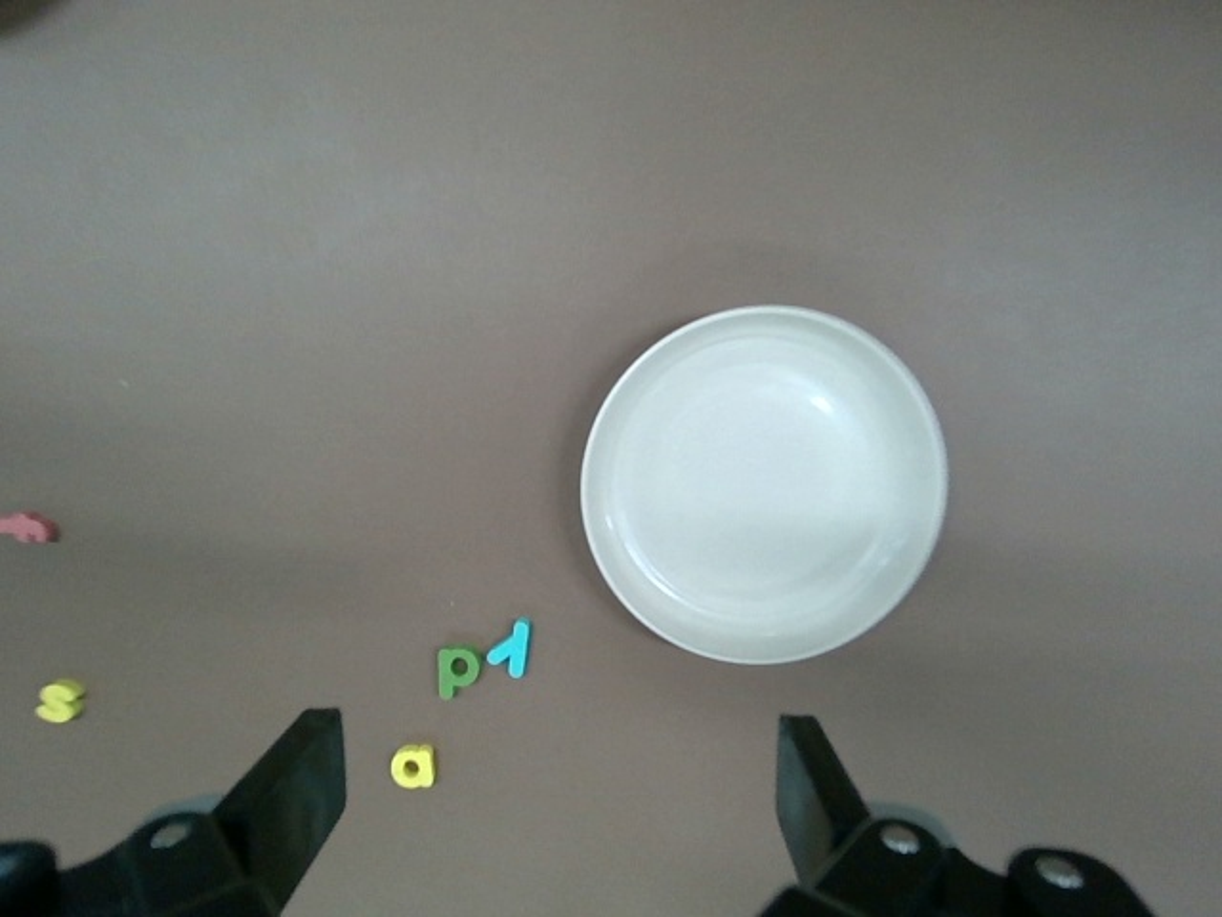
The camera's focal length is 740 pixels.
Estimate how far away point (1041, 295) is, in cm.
41.0
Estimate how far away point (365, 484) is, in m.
0.430
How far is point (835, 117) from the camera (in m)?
0.396
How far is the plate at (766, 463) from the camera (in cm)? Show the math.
Real size ≈ 19.8 cm
Opposite edges: (635, 614), (893, 356)
Apparent size = sqrt((893 - 635)^2 + (614 - 356)^2) = 365 px
Depth = focal length * real size / apparent size = 740 * 19.8 / 365 = 40.1 cm
